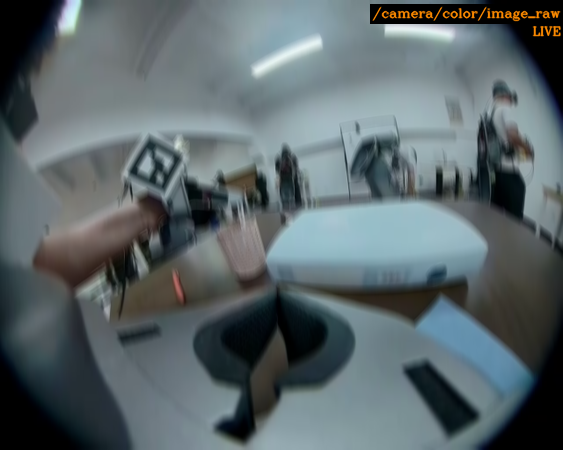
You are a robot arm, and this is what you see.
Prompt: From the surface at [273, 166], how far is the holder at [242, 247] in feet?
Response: 12.0 ft

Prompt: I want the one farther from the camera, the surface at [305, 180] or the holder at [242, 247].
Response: the surface at [305, 180]

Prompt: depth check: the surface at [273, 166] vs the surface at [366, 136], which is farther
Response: the surface at [273, 166]

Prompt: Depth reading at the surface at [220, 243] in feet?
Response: 0.8 ft

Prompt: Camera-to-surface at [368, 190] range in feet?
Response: 8.9 ft

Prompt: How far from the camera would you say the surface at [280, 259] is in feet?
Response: 0.6 ft

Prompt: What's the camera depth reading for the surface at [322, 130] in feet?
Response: 8.5 ft

